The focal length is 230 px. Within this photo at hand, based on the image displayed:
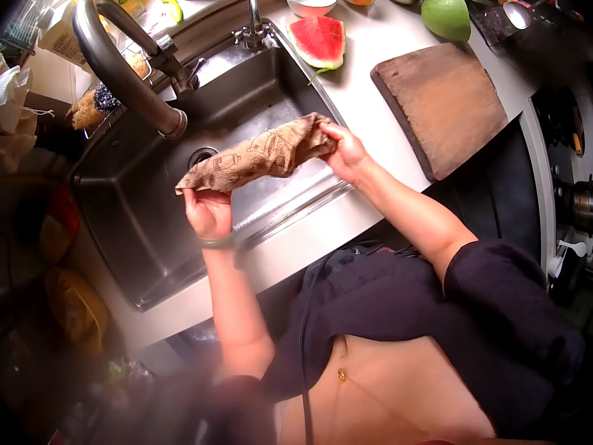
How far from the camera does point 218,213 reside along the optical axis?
14.28 inches

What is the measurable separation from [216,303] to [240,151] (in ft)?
0.825

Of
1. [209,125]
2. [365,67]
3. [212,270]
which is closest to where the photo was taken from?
[212,270]

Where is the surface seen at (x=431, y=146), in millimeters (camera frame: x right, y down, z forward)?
(286, -158, 403)

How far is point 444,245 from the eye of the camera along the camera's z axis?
29.7cm

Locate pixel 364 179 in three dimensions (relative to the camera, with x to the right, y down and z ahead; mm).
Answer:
(107, -68, 343)

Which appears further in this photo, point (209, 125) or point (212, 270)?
point (209, 125)

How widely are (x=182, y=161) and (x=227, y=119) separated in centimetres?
19.2

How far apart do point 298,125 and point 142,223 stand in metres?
0.609

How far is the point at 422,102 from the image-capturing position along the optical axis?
0.384 meters

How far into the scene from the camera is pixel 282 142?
327 mm

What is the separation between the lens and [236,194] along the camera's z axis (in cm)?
65.5

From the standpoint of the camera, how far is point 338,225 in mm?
464

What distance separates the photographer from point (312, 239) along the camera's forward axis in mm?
461

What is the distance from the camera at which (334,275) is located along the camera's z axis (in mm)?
382

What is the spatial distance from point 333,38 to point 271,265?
473 millimetres

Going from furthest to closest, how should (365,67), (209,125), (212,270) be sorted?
1. (209,125)
2. (365,67)
3. (212,270)

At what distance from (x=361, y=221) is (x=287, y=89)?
41.9cm

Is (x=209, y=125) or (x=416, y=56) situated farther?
(x=209, y=125)

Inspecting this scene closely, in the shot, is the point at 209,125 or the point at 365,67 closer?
the point at 365,67

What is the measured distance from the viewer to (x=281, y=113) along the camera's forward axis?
0.617 meters

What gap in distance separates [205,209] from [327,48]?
1.204 feet

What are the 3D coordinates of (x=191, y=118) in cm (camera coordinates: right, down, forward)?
(-30.3, -29.6, 55.7)
